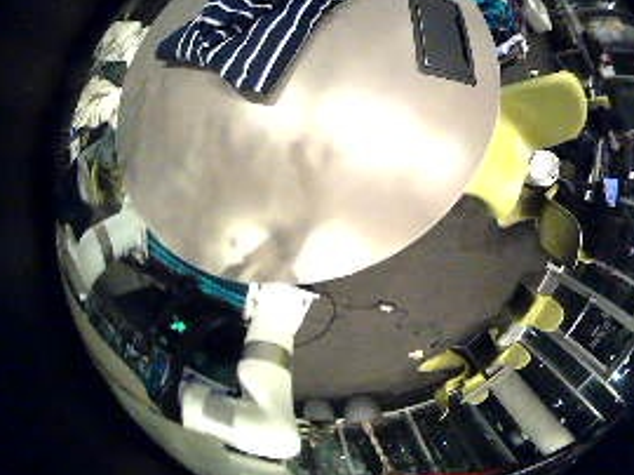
Prompt: Depth-wise, the surface at <376, 306> or the surface at <344, 114>: which comes first?
A: the surface at <376, 306>
B: the surface at <344, 114>
Response: B

Prompt: Depth reading at the surface at <416, 106>?
A: 195 millimeters
B: 282 millimeters
C: 593 millimeters
D: 409 millimeters
Response: A

Prompt: How far back is the surface at <437, 316> relative to the surface at <285, 64>, as seen by the camera?
A: 2227 millimeters
B: 1247 millimeters
Response: B

Prompt: Identify whichever of the surface at <369, 358> and the surface at <491, 121> lies farther from the camera.
A: the surface at <491, 121>
B: the surface at <369, 358>
Response: B

